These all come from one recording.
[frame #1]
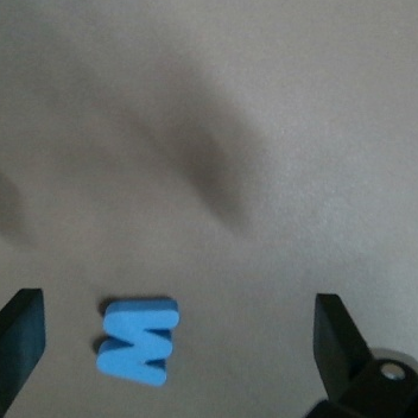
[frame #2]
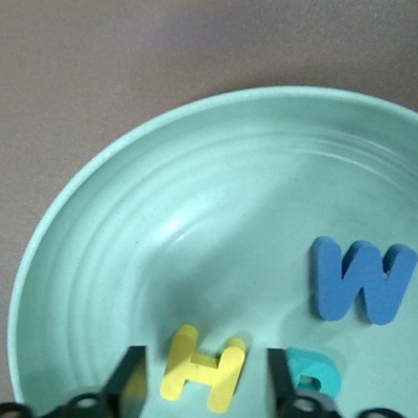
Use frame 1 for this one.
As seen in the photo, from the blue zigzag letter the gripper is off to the right.
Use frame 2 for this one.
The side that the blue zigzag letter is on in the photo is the right.
